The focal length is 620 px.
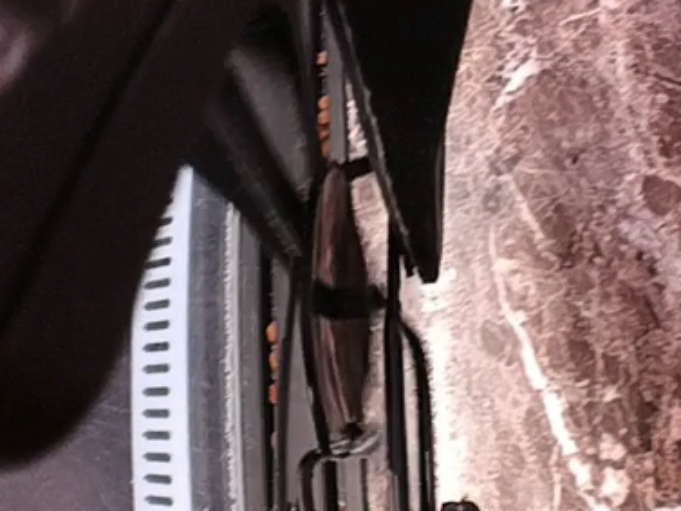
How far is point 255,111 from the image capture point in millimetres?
97

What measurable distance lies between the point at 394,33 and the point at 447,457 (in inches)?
7.35

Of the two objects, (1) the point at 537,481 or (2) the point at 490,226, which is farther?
(2) the point at 490,226

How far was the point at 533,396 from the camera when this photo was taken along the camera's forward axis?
0.718ft

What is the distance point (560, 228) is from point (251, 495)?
0.173 m

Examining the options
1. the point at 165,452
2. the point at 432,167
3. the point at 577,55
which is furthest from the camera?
the point at 165,452

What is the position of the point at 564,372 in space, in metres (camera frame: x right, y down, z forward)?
(0.082, 0.044, 0.216)

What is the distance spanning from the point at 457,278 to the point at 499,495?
8.6cm

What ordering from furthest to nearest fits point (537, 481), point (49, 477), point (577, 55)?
point (49, 477)
point (577, 55)
point (537, 481)

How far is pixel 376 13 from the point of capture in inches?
3.07

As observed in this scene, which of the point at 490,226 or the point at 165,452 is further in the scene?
the point at 165,452

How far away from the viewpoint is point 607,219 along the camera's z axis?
22.0 cm

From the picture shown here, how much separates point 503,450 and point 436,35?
0.591 ft

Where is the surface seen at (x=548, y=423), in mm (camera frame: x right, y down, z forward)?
(76, 63, 214)

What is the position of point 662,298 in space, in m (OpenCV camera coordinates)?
(0.117, 0.017, 0.205)

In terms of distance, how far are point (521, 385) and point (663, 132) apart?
113 millimetres

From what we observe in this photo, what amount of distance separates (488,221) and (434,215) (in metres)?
0.137

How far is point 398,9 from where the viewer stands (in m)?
0.077

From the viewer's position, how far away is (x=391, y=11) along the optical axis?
0.078 m

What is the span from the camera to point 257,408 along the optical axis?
270 mm

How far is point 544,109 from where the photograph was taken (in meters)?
0.240

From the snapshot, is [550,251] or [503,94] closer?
[550,251]

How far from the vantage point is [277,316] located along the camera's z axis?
277 mm
